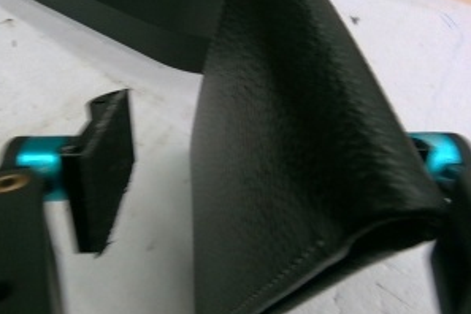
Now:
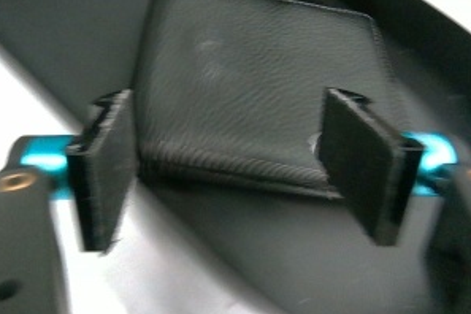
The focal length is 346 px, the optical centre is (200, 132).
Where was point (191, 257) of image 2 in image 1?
[140, 50]
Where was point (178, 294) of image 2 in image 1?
[134, 61]
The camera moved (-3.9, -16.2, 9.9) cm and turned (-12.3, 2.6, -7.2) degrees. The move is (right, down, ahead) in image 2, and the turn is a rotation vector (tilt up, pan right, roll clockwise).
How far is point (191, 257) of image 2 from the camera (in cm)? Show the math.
Match in image 1: (140, 50)
Lens distortion: small
Corrected for the turn = (140, 50) rotated by (12.3, -2.6, 7.2) degrees = (135, -44)
Parallax in y = -44 - 257 = -301 px
Pixels from centre = -44 - 132 = -176 px
Depth = (focal length · move down - pixels from centre · move ahead) / parallax = (346 · (-16.2) - (-176) · 9.9) / (-301) = (-5605.2 - (-1742.4)) / (-301) = -3862.8 / (-301) = 12.8 cm
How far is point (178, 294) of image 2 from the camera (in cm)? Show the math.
Match in image 1: (134, 61)
Lens distortion: small
Corrected for the turn = (134, 61) rotated by (12.3, -2.6, 7.2) degrees = (127, -32)
Parallax in y = -32 - 294 = -326 px
Pixels from centre = -32 - 132 = -164 px
Depth = (focal length · move down - pixels from centre · move ahead) / parallax = (346 · (-16.2) - (-164) · 9.9) / (-326) = (-5605.2 - (-1623.6)) / (-326) = -3981.6 / (-326) = 12.2 cm
